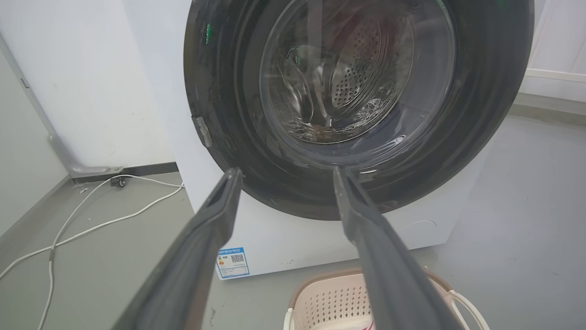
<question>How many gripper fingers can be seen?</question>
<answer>Two fingers.</answer>
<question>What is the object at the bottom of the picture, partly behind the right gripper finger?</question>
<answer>It is a pale basket with small holes in its side.</answer>
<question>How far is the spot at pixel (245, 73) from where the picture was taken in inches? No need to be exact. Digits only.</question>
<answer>13</answer>
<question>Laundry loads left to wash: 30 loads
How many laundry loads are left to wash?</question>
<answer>There are 30 loads left to wash.</answer>
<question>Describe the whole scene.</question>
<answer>A white front-loading washing machine with a dark round door frame stands on a grey floor, and its metal drum is visible. Pale cables lie on the floor to the left, and a light basket sits in front of the machine. Two dark gripper fingers reach in from the bottom of the view.</answer>
